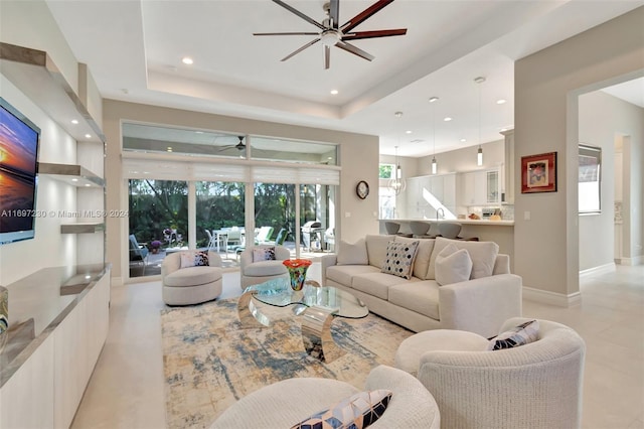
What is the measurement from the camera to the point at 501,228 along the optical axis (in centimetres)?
452

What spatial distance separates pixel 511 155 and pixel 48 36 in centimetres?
681

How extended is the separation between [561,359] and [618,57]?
12.4 feet

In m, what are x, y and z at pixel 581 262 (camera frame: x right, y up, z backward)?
(4.34, -0.80, -4.98)

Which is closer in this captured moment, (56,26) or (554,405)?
(554,405)

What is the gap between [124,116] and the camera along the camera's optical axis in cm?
510

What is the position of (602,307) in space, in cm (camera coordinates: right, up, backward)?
(339, -113, -360)

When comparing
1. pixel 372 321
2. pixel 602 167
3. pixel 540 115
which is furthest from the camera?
pixel 602 167

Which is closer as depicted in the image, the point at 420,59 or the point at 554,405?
the point at 554,405

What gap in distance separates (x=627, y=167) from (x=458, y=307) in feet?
20.4

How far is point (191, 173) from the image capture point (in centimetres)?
567

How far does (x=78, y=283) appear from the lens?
2.19 meters

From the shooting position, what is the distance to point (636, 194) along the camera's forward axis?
5949 millimetres

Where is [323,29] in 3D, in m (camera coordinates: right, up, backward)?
(0.02, 1.87, -3.01)

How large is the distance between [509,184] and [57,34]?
24.0ft

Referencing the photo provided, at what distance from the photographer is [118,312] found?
3.64 m

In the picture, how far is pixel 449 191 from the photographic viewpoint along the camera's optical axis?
9.70m

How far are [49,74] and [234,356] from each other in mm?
2231

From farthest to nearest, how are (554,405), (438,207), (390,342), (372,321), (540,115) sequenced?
1. (438,207)
2. (540,115)
3. (372,321)
4. (390,342)
5. (554,405)

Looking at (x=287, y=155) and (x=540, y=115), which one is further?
(x=287, y=155)

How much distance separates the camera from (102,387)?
2.09 m

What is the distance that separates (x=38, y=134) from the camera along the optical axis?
217 centimetres

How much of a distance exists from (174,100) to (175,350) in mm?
4199
